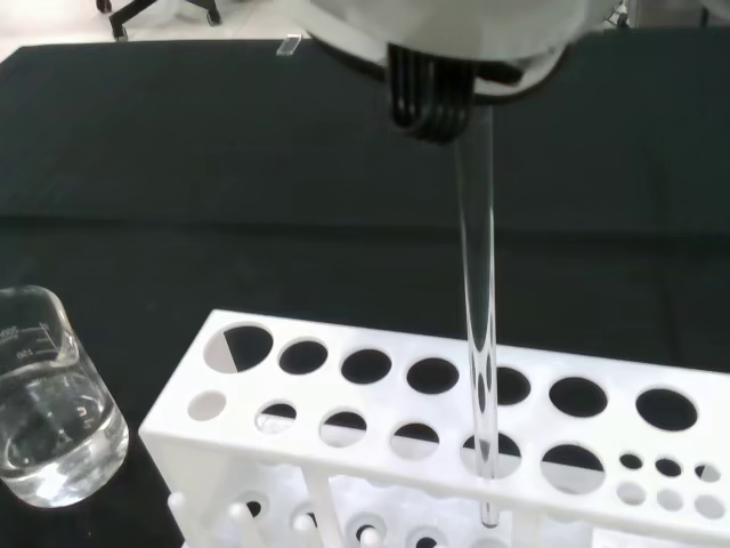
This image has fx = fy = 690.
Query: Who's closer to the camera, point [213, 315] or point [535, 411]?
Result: Point [535, 411] sits closer.
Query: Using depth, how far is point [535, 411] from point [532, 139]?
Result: Around 35.7cm.
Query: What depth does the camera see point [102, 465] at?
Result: I'd say 36.4cm.
